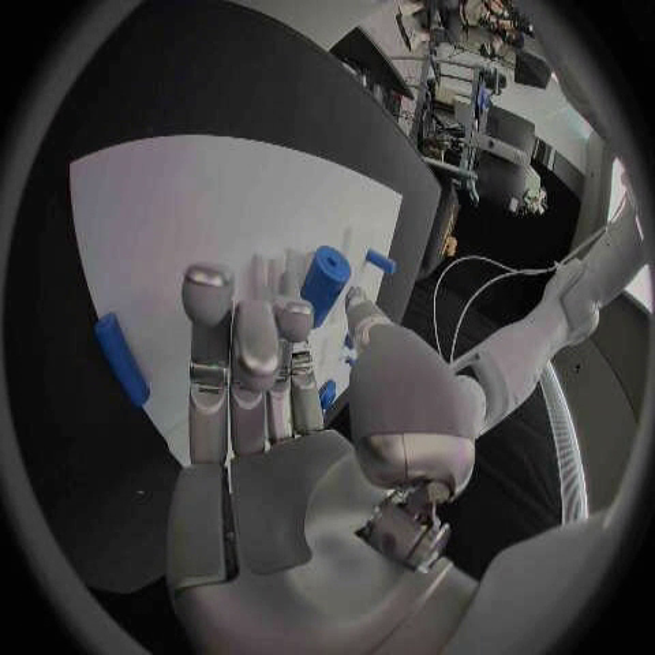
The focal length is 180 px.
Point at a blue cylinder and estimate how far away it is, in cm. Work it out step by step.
Pixel: (328, 273)
Opposite edges: (306, 279), (337, 294)
Apparent span = sqrt((337 - 306)^2 + (294 - 279)^2) = 34 px
True span: about 2.9 cm
Distance = focal length * true span / apparent span = 180 * 2.9 / 34 = 15.4 cm
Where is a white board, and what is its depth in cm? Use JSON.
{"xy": [187, 184], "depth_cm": 7.5}
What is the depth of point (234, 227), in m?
0.108
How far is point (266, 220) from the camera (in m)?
0.125
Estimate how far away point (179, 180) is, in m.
0.070
